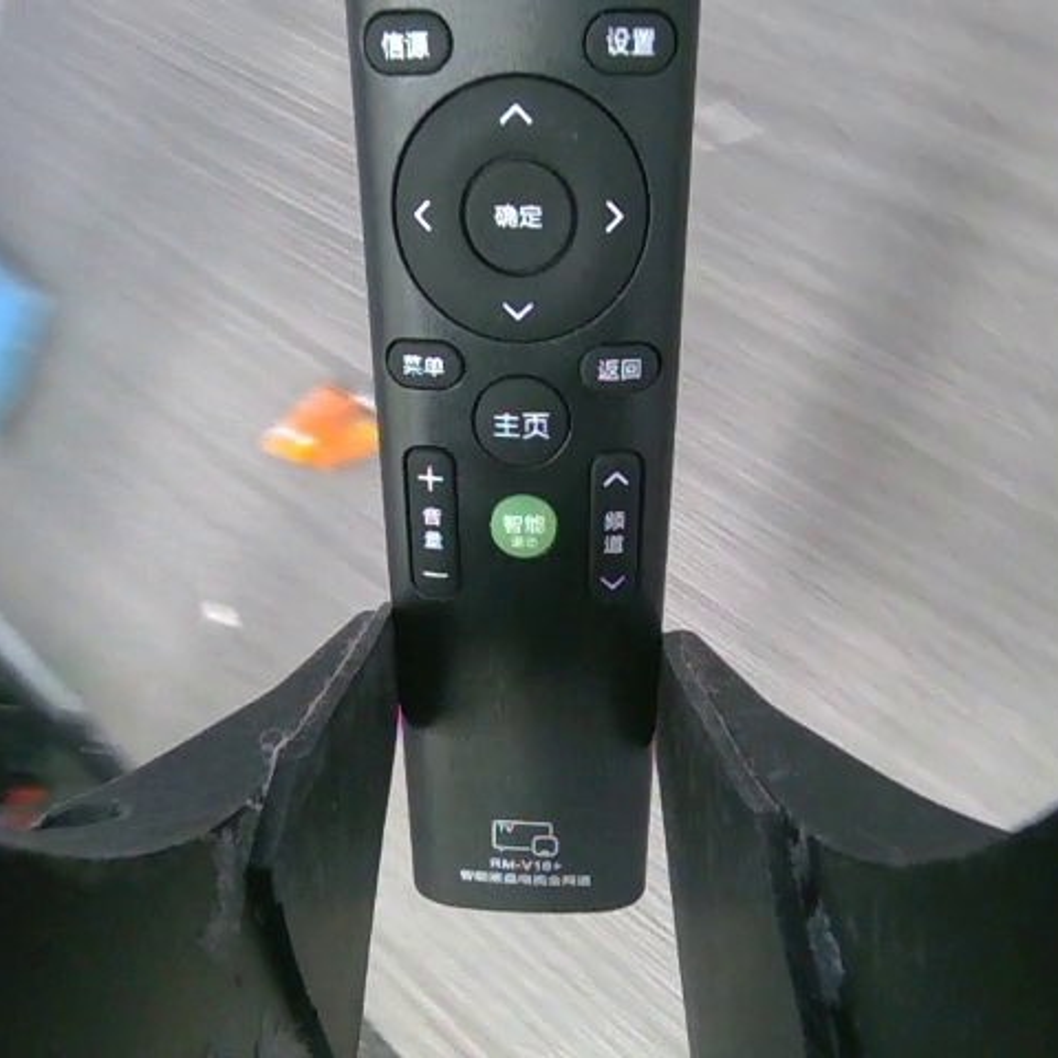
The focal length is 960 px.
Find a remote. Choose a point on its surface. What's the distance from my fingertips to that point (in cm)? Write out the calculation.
Where the fingertips would meet: pixel (527, 640), depth: about 14.9 cm
Remote: pixel (519, 93), depth: about 10.4 cm
Forward = object depth - fingertip depth = 10.4 - 14.9 = -4.5 cm
Right of the fingertips: about 0.0 cm
Down from the fingertips: about -6.5 cm
Distance = sqrt(forward^2 + right^2 + down^2) = sqrt((-4.5)^2 + 0.0^2 + (-6.5)^2) = 7.9 cm
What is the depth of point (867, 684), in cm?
30.2
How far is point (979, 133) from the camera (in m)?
0.28
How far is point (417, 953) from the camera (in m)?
0.39
